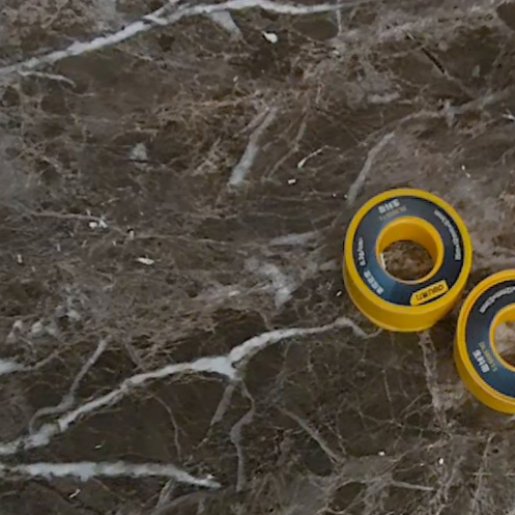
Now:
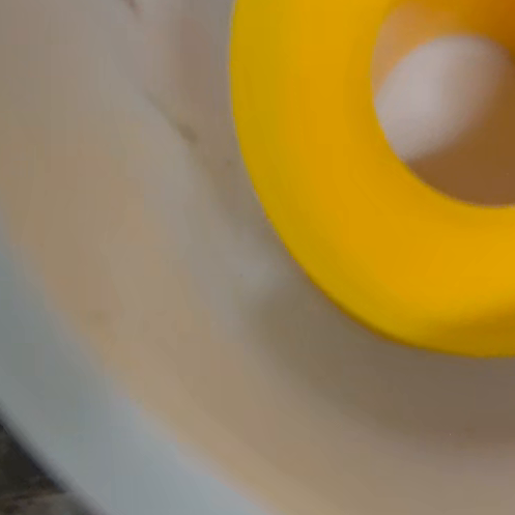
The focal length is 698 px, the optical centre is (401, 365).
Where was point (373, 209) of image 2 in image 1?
out of view
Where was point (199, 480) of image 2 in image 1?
out of view
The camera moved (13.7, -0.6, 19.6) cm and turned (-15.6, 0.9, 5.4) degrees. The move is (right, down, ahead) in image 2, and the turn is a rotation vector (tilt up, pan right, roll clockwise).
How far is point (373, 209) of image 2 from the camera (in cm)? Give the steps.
In image 1: out of view, so can't triangulate
Depth ≈ 7.6 cm
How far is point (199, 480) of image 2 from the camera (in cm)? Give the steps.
In image 1: out of view, so can't triangulate
Depth ≈ 3.7 cm
